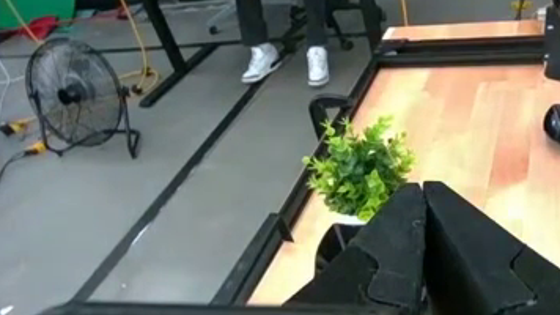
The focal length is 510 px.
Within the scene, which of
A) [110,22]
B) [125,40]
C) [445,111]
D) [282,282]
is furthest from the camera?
[110,22]

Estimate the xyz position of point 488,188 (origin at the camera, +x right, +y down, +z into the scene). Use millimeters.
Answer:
(263, 40, 616)

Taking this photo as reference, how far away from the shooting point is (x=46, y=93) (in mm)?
2543

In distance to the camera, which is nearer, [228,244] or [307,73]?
[228,244]

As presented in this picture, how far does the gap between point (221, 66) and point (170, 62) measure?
1.010 ft

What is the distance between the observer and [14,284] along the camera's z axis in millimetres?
1975

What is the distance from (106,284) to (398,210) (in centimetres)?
188.4

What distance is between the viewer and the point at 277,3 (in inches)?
135.43

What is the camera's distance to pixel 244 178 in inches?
81.59

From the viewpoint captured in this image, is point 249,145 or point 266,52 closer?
point 249,145

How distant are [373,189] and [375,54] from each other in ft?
1.698

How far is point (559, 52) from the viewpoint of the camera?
57.7 cm

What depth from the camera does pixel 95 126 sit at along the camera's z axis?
2.574 meters

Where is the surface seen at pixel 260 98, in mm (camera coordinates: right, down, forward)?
(-89, -295, 2575)

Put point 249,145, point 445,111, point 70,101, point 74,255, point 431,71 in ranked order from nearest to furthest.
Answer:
point 445,111
point 431,71
point 74,255
point 249,145
point 70,101

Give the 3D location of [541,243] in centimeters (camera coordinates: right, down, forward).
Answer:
(28.6, 9.6, 52.5)

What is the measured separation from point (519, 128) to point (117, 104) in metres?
2.153

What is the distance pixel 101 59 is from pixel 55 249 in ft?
3.035

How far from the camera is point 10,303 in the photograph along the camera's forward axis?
1.907m

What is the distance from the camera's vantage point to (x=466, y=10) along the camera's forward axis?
8.940ft

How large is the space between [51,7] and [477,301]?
4277 millimetres

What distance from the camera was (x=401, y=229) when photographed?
80mm

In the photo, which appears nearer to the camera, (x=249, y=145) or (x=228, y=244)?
(x=228, y=244)
